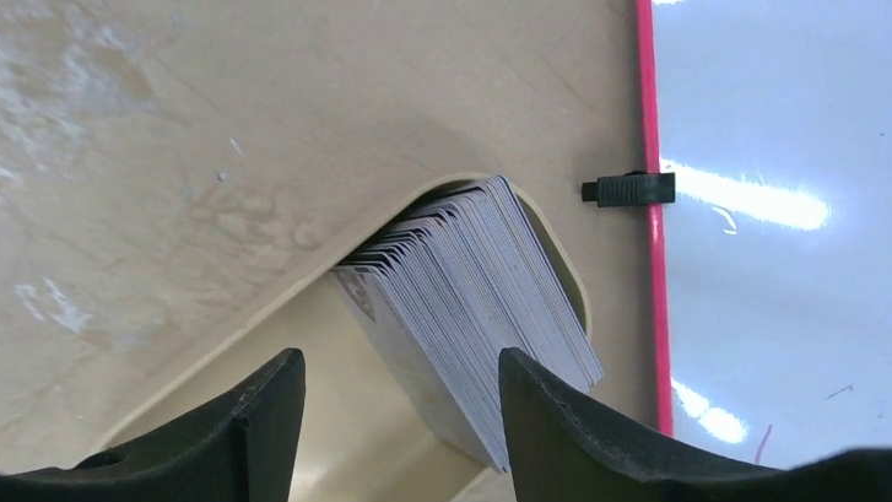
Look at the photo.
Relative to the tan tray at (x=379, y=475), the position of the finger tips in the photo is higher.
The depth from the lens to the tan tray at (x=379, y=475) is 227 millimetres.
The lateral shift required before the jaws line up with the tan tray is 10 millimetres to the left.
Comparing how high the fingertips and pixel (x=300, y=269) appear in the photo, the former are lower.
